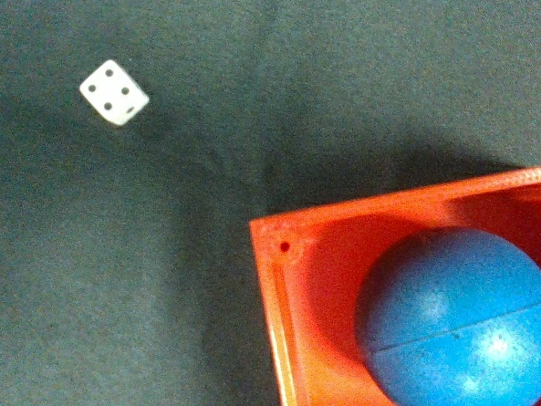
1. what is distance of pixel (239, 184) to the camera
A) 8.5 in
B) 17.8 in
A
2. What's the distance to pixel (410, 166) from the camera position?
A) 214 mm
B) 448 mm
A
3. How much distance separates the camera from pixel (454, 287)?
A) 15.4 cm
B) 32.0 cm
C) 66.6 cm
A
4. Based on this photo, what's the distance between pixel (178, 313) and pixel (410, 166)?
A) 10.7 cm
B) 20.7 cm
A
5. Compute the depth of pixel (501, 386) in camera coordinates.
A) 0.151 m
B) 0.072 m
A
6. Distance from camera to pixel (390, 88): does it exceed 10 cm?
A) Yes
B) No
A
